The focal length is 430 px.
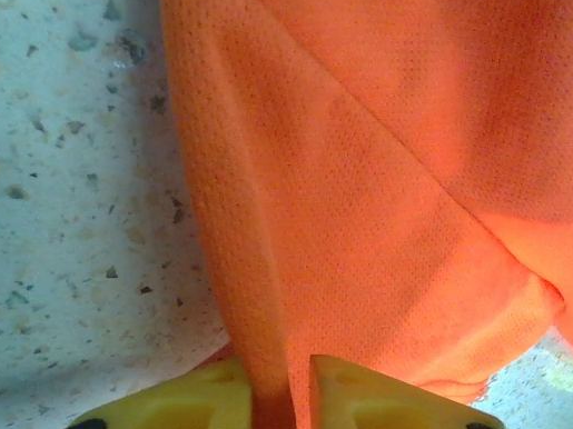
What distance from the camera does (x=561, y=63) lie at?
0.11 metres

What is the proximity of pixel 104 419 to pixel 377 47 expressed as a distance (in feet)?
0.28

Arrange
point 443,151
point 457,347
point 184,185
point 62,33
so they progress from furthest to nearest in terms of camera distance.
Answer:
point 457,347 > point 443,151 > point 184,185 > point 62,33

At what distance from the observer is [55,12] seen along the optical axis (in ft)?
0.20

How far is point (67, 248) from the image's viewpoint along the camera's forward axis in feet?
0.25

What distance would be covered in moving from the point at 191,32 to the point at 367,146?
0.05m

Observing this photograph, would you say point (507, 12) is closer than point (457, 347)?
Yes

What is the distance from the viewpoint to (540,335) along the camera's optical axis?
0.18 metres

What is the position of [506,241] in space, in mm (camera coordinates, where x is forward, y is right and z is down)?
(138, 70, 9)

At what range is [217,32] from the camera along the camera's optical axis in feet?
0.23

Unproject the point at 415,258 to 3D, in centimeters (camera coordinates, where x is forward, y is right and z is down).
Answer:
(12.0, 3.6, 1.2)

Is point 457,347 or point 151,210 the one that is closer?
point 151,210

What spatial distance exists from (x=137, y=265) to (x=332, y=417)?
4.6cm

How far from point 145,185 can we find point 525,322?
0.514ft

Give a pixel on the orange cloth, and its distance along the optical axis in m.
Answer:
(368,173), 0.101 m

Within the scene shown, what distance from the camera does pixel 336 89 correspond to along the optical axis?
8.9 centimetres

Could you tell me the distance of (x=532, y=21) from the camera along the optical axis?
0.337 ft

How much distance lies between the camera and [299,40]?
0.264ft
